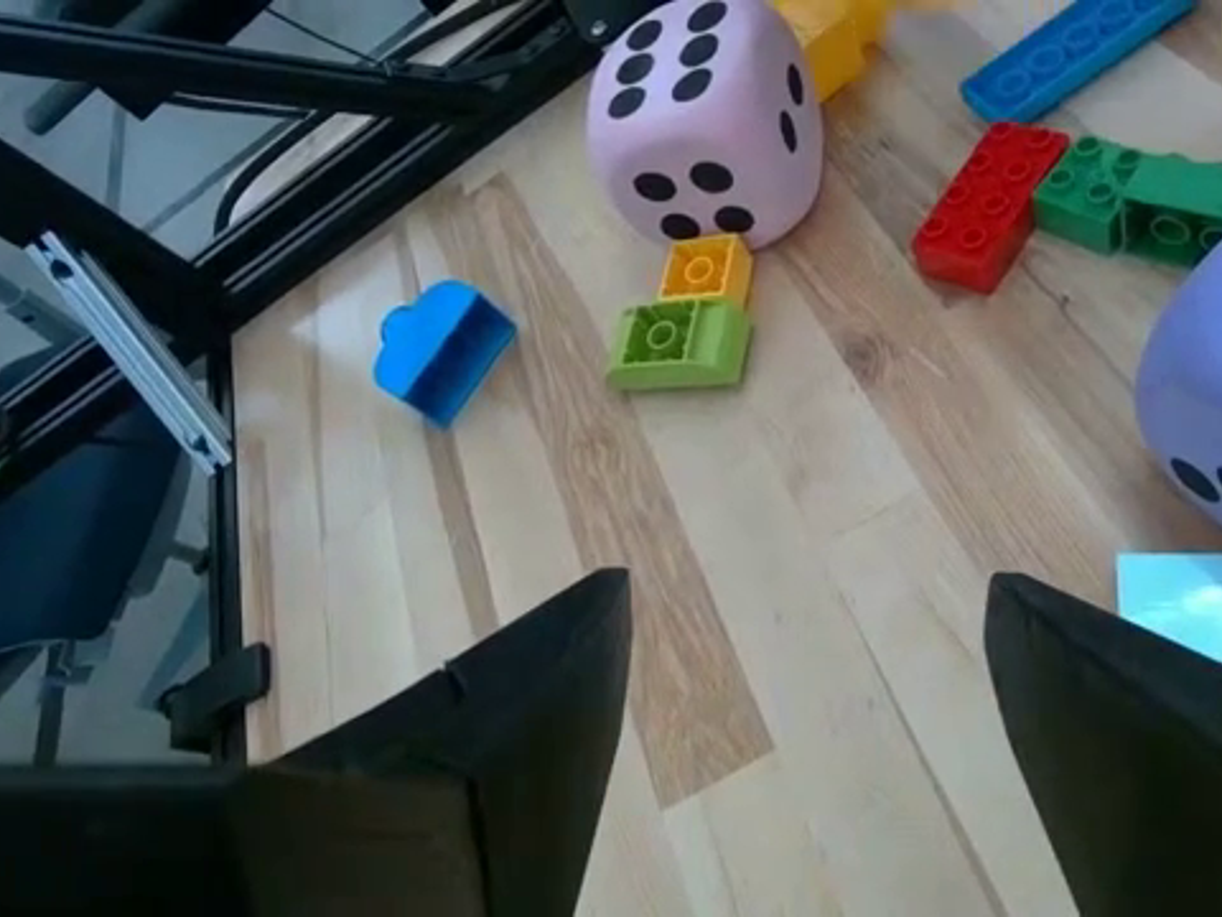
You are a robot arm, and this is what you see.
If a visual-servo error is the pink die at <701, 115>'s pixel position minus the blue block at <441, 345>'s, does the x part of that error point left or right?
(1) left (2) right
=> (2) right
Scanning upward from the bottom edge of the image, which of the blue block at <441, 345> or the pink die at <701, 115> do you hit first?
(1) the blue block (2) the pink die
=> (1) the blue block
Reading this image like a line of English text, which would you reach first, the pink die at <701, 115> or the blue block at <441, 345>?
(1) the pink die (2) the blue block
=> (2) the blue block
